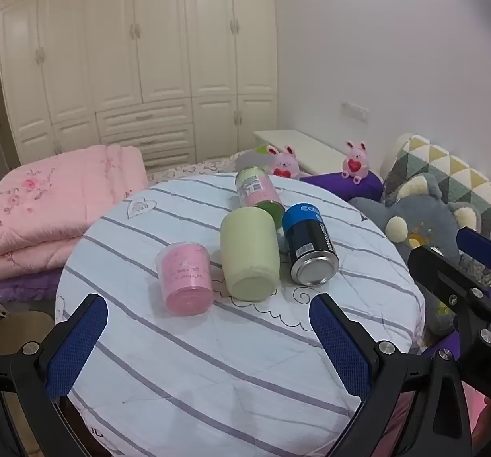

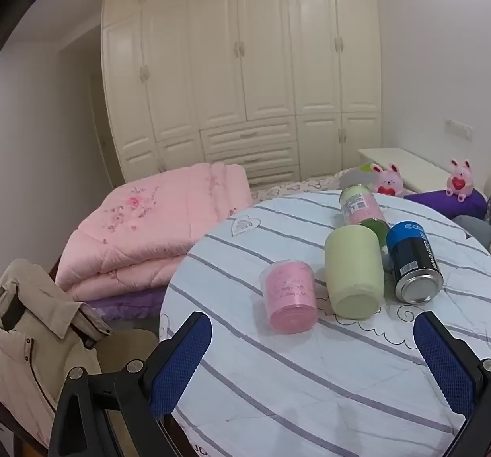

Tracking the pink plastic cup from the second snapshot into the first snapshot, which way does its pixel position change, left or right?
left
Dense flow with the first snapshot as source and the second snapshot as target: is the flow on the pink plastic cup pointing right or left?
right
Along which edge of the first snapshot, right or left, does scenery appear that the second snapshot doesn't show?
right
